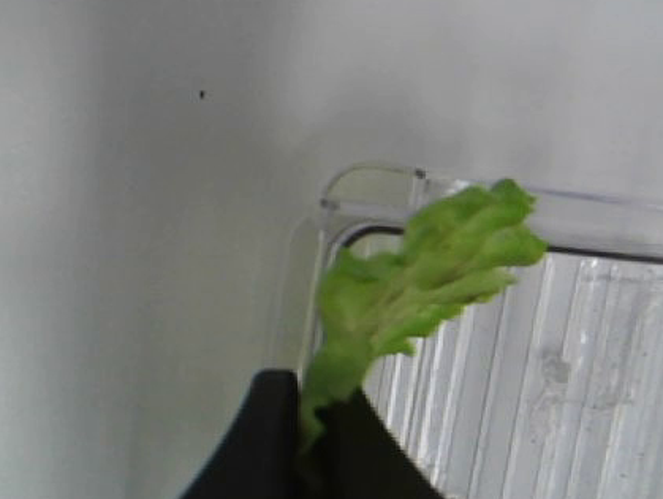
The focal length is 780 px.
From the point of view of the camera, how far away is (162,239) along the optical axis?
0.636 feet

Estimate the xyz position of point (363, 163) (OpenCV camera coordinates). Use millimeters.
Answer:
(8, -23, 205)

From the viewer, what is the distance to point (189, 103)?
0.621 feet

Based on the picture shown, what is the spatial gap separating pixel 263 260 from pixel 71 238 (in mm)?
48

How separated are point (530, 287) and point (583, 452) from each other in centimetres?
5.7

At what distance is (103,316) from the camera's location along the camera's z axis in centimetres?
19.3

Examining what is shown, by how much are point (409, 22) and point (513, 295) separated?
8.3 cm

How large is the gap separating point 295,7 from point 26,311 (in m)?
0.099

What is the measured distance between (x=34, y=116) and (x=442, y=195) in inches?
4.22

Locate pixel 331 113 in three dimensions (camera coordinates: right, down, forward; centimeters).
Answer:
(0.0, -3.5, 20.1)

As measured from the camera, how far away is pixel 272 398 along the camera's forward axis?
4.16 inches

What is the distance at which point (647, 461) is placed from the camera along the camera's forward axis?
0.834 feet

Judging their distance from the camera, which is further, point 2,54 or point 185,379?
point 185,379

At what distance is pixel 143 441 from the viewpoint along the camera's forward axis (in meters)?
0.202

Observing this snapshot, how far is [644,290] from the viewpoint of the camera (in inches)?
9.53

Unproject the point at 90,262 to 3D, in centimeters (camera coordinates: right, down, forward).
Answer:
(-5.9, 0.3, 18.9)

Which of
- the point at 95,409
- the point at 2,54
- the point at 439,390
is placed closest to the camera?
the point at 2,54

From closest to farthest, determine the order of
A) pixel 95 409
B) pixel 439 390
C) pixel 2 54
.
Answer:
pixel 2 54
pixel 95 409
pixel 439 390

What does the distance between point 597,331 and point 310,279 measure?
0.092 meters

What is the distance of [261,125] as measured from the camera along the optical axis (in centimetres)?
19.6

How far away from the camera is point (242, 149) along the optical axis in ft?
0.642

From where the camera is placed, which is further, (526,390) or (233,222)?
(526,390)

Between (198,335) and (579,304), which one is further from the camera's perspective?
(579,304)
